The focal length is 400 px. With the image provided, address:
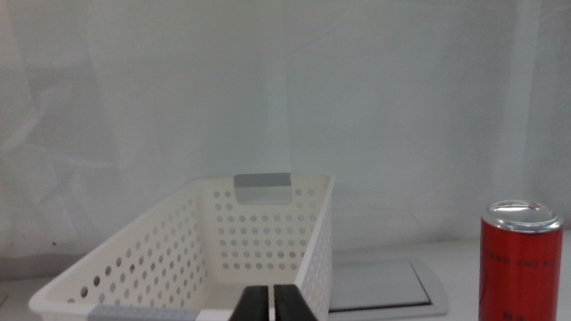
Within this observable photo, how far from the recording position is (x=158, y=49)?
487mm

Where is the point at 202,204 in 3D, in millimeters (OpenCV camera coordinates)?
(-105, 47, 487)

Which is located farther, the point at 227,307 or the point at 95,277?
the point at 227,307

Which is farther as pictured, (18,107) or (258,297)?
(18,107)

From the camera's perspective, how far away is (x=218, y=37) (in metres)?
0.481

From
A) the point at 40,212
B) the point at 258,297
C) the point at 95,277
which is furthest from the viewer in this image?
the point at 40,212

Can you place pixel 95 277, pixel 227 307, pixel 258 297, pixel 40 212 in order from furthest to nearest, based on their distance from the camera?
1. pixel 40 212
2. pixel 227 307
3. pixel 95 277
4. pixel 258 297

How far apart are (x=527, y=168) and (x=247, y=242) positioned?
0.383 m

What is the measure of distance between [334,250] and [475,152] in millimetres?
227

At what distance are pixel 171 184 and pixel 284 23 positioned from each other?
25.5 cm

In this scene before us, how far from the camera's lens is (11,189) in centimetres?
55.1

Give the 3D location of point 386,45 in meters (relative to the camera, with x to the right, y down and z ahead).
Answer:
(0.115, -0.143, 0.483)

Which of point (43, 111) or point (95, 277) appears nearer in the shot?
point (95, 277)

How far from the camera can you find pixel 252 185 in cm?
47.9

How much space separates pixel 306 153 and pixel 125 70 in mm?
247

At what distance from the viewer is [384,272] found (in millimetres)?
494

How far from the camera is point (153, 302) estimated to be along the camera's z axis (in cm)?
37.7

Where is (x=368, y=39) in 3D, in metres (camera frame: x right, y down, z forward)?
(0.092, -0.150, 0.481)

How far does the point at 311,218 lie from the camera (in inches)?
18.95

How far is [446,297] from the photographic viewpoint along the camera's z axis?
0.439m

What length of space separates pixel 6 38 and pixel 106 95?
0.421 ft

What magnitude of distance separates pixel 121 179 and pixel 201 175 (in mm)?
109

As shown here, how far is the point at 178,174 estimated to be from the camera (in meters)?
0.543
